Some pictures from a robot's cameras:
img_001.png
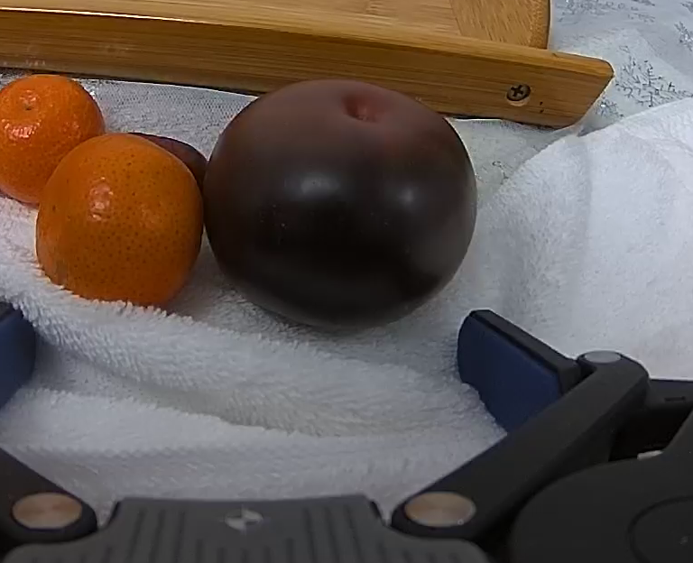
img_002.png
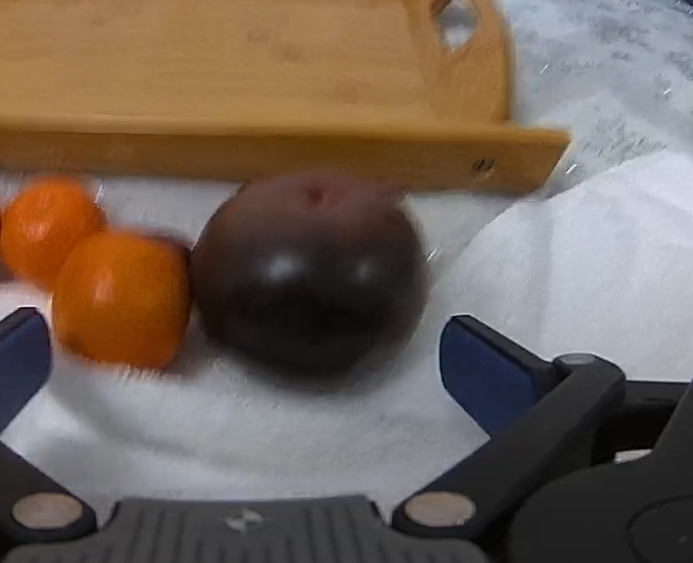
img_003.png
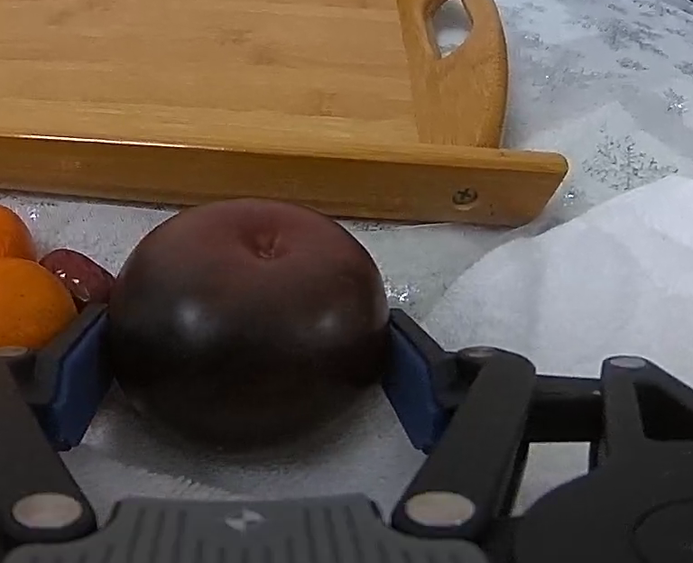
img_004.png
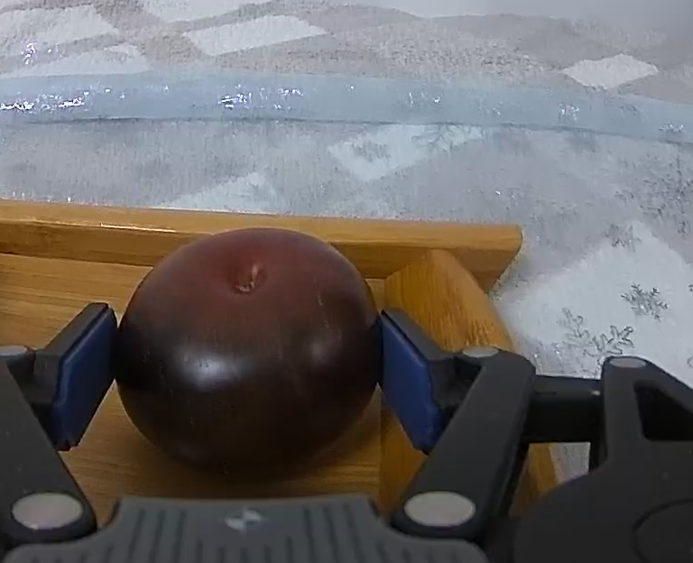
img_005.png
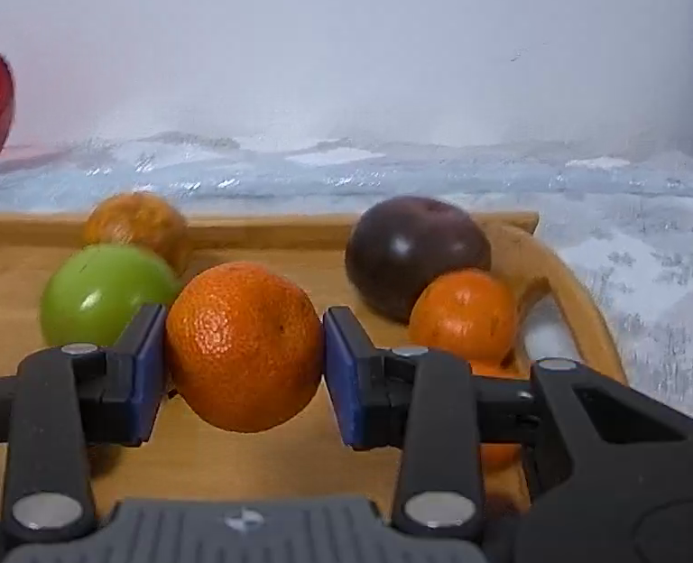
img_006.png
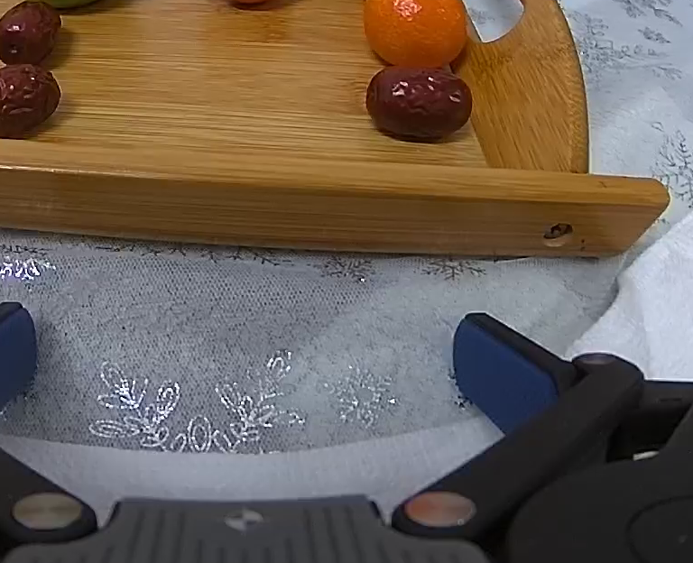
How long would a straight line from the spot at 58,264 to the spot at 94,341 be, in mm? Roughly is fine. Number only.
24
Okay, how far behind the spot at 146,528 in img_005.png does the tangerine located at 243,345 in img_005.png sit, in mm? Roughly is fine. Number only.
69
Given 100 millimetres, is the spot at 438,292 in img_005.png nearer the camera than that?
no
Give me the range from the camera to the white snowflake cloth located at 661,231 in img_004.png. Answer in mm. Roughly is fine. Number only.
260
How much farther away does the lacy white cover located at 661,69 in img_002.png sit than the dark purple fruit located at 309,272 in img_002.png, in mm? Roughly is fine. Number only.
192
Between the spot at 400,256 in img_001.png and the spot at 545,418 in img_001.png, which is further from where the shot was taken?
spot at 400,256 in img_001.png
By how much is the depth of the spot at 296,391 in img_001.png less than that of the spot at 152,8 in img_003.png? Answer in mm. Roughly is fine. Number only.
198
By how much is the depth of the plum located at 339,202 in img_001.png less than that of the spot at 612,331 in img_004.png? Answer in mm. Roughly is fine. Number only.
84
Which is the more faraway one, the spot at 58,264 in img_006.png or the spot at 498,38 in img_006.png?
spot at 498,38 in img_006.png
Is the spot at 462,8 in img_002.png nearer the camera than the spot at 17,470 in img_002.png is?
no
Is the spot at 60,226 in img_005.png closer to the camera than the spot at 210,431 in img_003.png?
no
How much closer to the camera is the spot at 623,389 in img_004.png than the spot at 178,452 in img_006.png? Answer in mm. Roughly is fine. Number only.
49
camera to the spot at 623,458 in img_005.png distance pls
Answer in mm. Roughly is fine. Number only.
70
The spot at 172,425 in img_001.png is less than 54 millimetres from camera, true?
no
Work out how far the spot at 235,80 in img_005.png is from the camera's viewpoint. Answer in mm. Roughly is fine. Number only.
667
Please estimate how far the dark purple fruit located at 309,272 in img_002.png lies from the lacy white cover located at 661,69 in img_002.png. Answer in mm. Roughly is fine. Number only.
298
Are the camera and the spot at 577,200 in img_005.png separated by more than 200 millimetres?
yes
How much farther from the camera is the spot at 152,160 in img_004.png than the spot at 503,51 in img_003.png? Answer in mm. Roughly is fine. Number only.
45
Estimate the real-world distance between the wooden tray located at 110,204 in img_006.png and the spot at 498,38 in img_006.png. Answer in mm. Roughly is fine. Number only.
147
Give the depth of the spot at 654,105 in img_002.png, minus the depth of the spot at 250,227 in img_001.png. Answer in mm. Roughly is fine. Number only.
180
